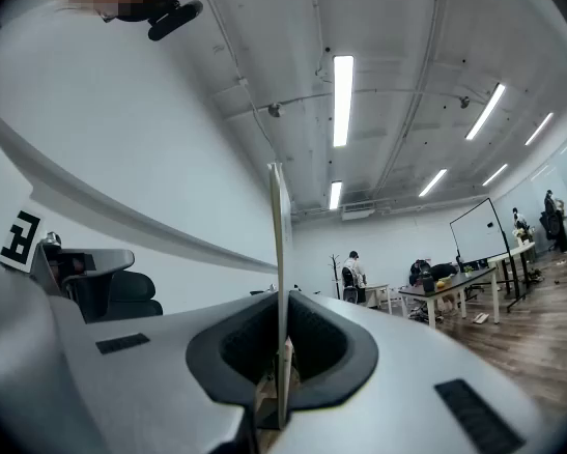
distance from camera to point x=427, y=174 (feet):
12.5
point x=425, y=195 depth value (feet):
13.8
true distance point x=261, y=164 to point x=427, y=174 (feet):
17.2
